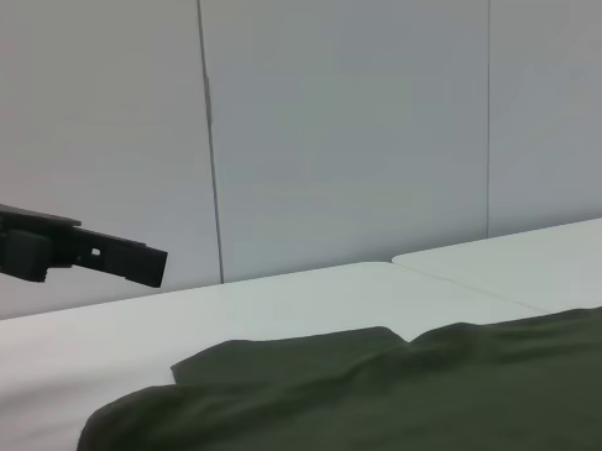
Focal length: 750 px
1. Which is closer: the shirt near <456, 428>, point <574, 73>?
the shirt near <456, 428>
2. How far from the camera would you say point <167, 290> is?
approx. 82.5 centimetres
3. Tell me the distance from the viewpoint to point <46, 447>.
approx. 46.4 centimetres
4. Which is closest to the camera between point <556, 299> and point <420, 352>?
point <420, 352>
